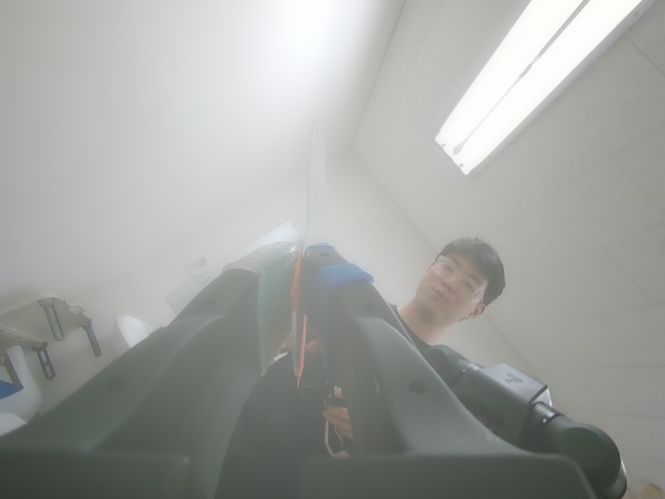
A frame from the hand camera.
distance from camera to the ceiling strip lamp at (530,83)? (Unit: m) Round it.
1.6
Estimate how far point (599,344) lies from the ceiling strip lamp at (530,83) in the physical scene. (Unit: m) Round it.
1.4
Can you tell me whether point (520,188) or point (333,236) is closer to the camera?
point (520,188)
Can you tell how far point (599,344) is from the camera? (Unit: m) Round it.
2.1
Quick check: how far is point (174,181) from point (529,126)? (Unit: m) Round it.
1.6
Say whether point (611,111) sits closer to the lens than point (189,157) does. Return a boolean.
true
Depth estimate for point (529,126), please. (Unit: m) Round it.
1.7
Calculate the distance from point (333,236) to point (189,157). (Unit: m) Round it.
1.3
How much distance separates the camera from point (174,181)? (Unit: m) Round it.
1.9
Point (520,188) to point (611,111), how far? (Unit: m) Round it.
0.6
